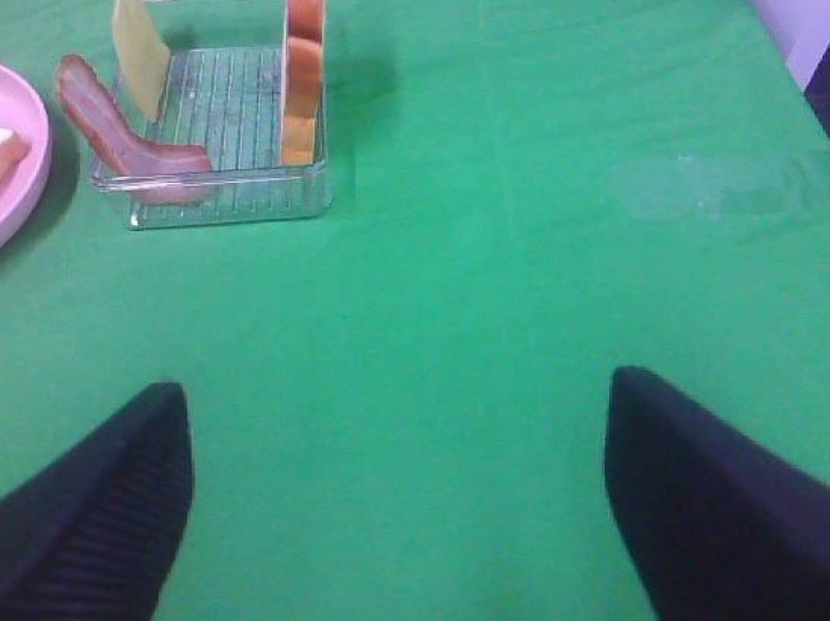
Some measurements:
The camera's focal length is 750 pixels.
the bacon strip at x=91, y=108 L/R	left
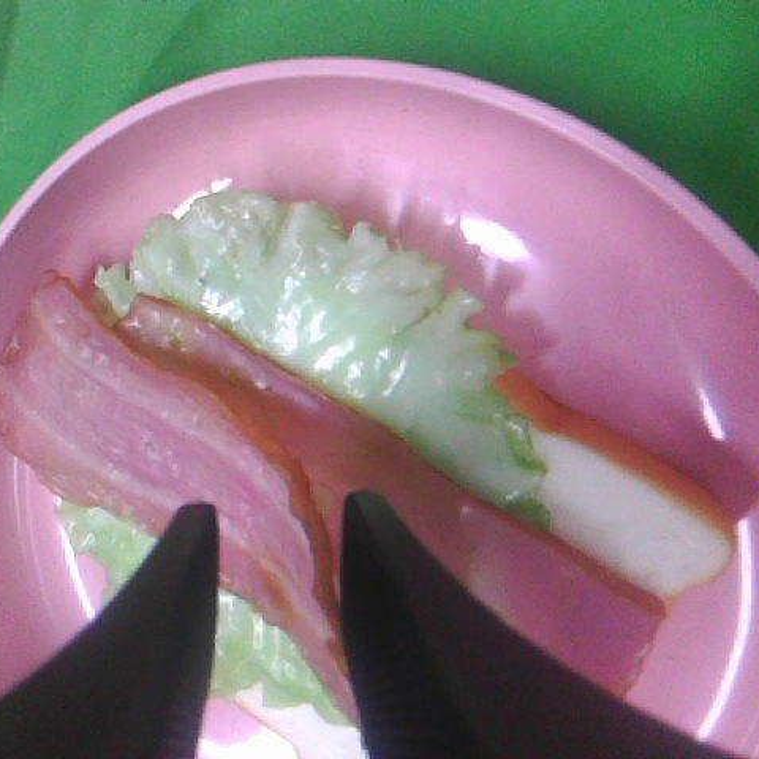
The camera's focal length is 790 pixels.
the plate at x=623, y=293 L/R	right
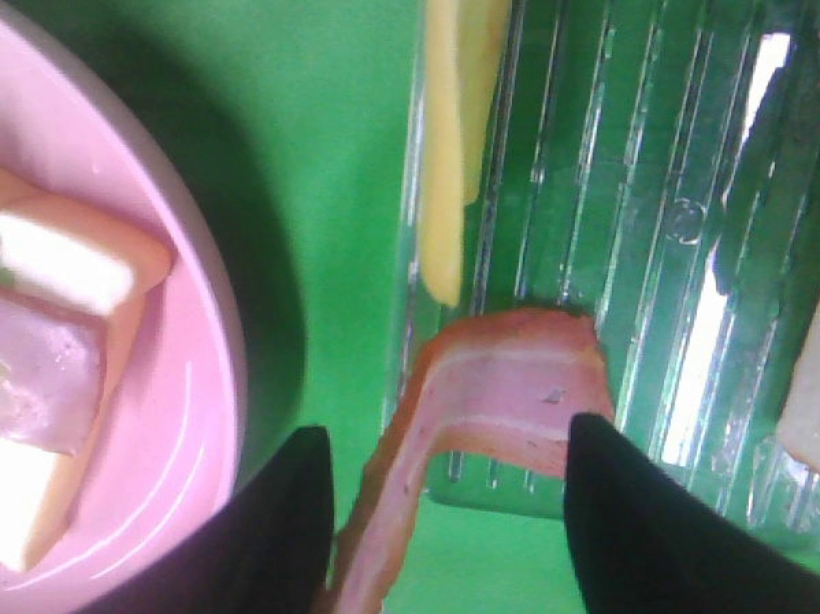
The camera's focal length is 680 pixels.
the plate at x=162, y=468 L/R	left
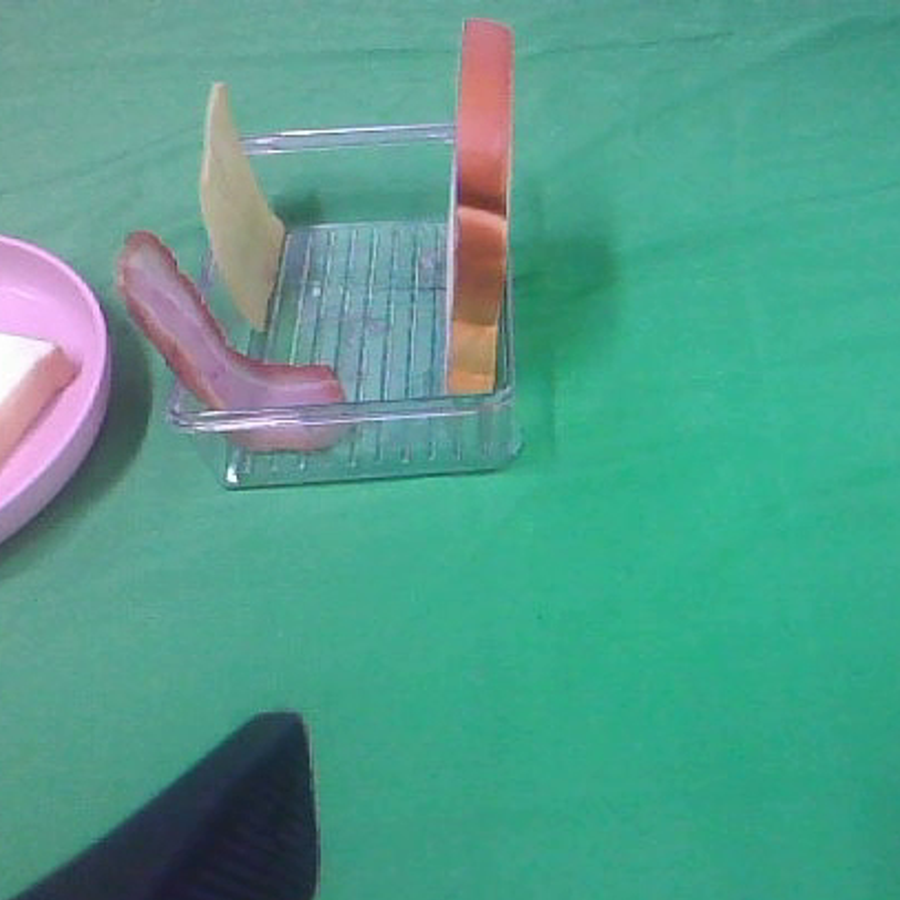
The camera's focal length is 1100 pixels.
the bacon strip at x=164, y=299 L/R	left
